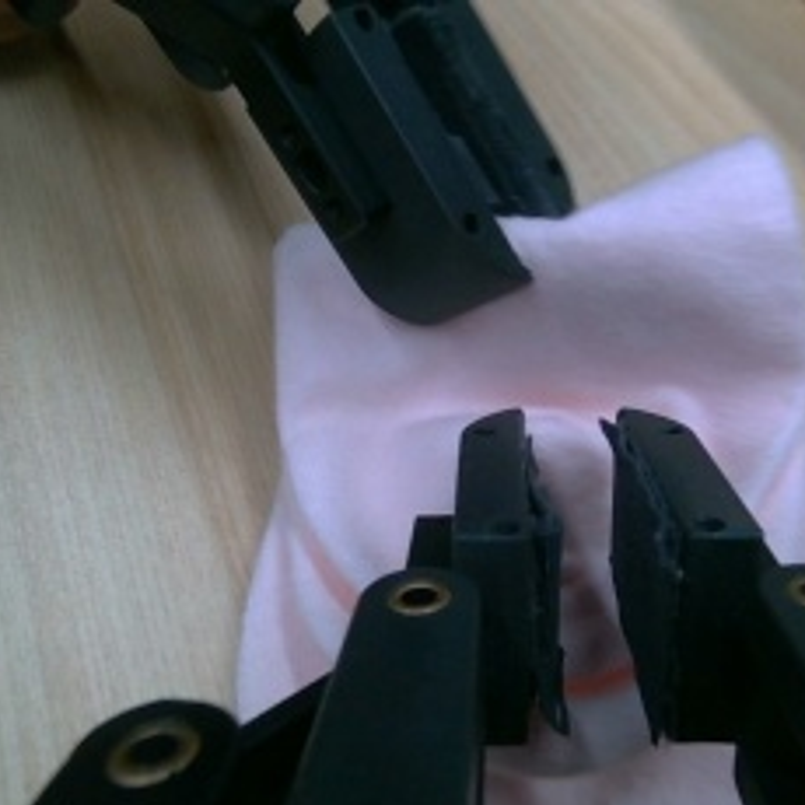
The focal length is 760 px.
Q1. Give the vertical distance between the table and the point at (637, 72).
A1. Its height is 0.000 m.

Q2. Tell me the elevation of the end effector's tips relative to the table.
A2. The tips are 0.017 m up.

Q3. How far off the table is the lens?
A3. The camera is at 0.117 m.

